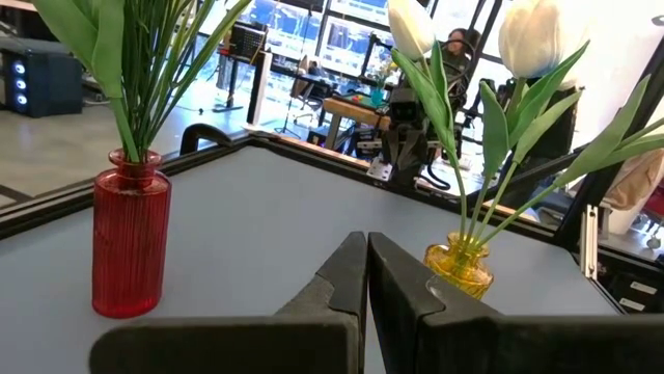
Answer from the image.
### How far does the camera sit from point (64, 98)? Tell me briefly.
Looks like 2.967 m.

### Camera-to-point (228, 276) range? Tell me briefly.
Maybe 0.359 m.

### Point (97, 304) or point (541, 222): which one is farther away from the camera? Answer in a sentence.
The more distant is point (541, 222).

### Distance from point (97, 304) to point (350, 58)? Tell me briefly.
About 4.561 m apart.

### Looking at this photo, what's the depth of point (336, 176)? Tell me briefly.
Around 0.764 m.

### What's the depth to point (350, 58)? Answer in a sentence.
I'd say 4.432 m.

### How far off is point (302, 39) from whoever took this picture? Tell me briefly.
Depth: 4.452 m.

